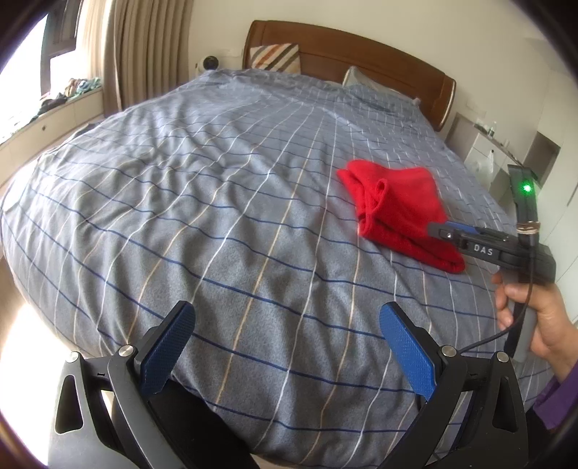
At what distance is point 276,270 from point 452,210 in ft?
1.464

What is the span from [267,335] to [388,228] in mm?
191

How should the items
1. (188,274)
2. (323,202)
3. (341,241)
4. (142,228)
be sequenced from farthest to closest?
(323,202) > (341,241) > (142,228) > (188,274)

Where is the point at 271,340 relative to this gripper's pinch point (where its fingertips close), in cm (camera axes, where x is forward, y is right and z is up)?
(4.2, -1.2, -4.9)

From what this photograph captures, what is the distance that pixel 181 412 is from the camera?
0.420ft

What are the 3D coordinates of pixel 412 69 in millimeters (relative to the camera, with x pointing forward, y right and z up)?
(1185, 1028, 1382)

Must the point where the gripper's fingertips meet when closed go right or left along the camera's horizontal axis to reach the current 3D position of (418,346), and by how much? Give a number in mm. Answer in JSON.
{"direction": "right", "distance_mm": 50}

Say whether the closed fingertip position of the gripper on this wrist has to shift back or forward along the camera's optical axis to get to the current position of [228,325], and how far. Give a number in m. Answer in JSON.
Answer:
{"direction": "forward", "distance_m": 0.043}

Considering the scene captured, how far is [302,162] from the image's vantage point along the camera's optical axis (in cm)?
38.7

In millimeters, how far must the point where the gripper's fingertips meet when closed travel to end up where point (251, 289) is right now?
71

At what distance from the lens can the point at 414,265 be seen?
25.3 centimetres

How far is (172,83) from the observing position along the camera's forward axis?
1.604 metres

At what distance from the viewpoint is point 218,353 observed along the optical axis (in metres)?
0.158

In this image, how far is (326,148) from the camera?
459 millimetres

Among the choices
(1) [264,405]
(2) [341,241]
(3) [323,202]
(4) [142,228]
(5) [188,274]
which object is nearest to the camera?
(1) [264,405]

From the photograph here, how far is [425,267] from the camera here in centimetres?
25.5

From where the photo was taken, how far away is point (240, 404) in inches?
5.62

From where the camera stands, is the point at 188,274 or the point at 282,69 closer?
the point at 188,274

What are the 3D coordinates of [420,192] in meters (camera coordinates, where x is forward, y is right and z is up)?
(0.324, 0.229, 0.080)

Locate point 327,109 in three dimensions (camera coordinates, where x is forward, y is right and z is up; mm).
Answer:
(766, 166, 515)

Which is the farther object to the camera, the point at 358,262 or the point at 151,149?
the point at 151,149

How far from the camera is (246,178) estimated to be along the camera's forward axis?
0.322 metres

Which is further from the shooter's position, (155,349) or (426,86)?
(426,86)

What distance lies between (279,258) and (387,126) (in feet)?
3.337

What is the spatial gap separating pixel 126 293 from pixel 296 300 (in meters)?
0.161

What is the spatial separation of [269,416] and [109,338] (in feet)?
0.539

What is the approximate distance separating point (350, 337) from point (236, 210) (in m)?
0.189
